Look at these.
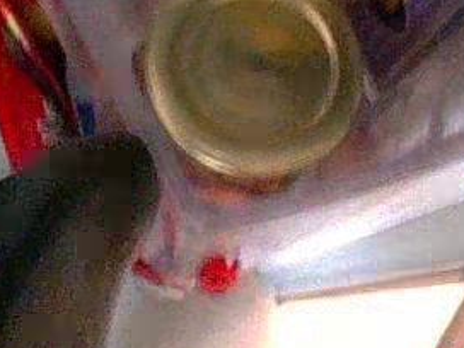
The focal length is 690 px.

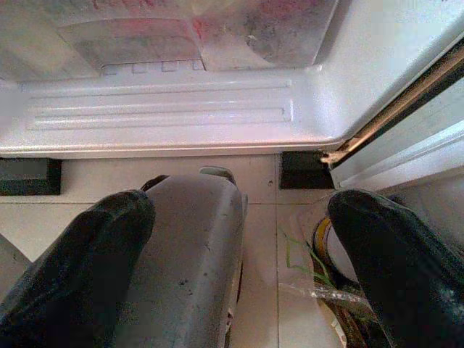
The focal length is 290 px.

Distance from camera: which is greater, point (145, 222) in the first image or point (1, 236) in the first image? I'd go with point (145, 222) in the first image.
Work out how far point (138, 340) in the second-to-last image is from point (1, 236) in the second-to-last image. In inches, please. It's about 25.5 in.
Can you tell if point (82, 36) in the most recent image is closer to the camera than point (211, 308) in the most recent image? No
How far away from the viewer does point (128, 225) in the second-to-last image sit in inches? Around 3.9 in.
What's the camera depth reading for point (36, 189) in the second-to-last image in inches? Its depth is about 3.2 in.
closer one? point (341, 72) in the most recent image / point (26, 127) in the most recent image Going with point (341, 72) in the most recent image.
